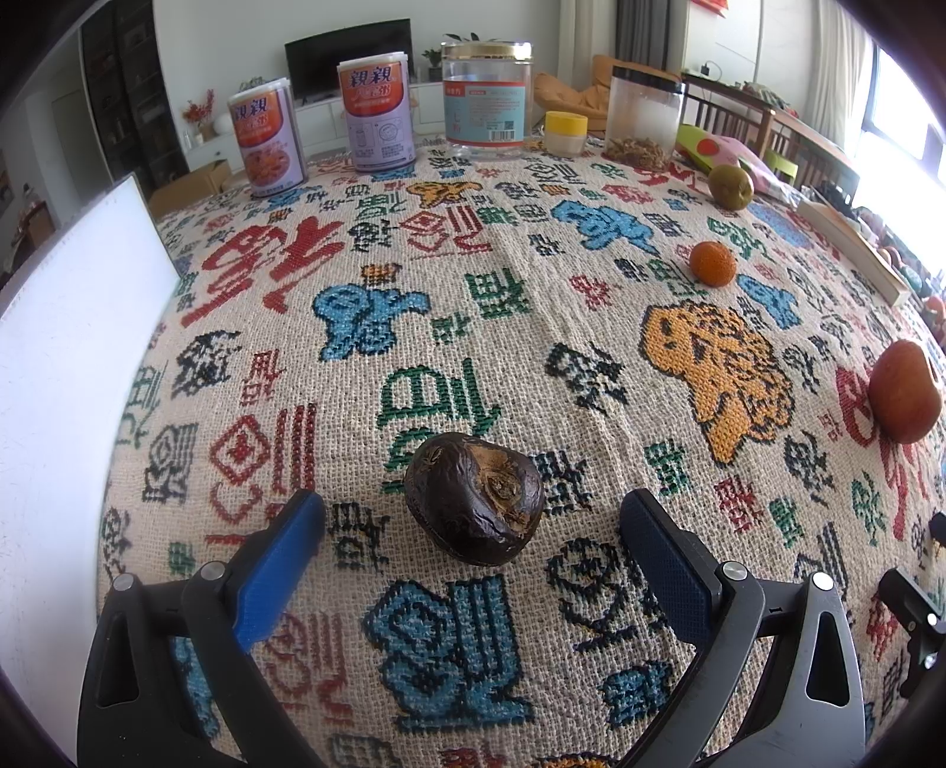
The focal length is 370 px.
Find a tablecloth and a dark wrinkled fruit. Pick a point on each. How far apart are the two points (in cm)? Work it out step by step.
Tablecloth: pixel (533, 284), depth ≈ 17.5 cm
Dark wrinkled fruit: pixel (475, 498), depth ≈ 8.5 cm
Difference across the image ≈ 8.5 cm
Depth difference = 17.5 − 8.5 = 9.0 cm
Total distance = √(difference across the image² + depth difference²) = √(8.5² + 9.0²) = 12.4 cm
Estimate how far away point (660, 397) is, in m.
0.134
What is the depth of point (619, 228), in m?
0.219
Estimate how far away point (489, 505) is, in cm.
8.6
